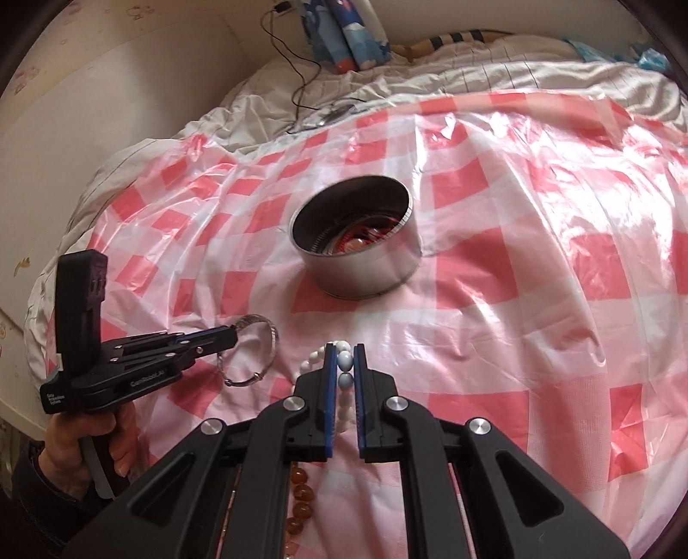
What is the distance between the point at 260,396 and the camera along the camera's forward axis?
6.94 inches

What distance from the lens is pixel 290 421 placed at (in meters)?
0.068

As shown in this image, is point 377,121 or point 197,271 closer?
point 197,271

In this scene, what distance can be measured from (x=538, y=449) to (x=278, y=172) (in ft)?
1.492

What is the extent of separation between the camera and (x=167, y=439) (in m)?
0.162

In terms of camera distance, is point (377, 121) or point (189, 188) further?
point (189, 188)

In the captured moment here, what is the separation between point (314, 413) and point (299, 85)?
0.863 m

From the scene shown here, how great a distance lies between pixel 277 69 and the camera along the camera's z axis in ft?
1.984

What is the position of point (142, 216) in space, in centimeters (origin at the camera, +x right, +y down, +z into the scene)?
(-33.5, -11.9, 33.3)

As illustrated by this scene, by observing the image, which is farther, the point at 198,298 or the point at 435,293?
the point at 198,298

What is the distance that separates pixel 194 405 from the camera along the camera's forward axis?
0.187 m

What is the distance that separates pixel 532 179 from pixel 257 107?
0.711 meters

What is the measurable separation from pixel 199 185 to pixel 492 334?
50.6cm

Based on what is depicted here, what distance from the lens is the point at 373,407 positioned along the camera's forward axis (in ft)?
0.245

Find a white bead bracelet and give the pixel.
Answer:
(344, 359)

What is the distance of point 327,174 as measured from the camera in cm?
31.5

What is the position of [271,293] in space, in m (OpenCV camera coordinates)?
(-0.065, 0.005, 0.231)

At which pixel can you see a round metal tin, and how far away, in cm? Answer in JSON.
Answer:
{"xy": [366, 275], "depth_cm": 18.0}

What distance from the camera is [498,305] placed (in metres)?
0.140
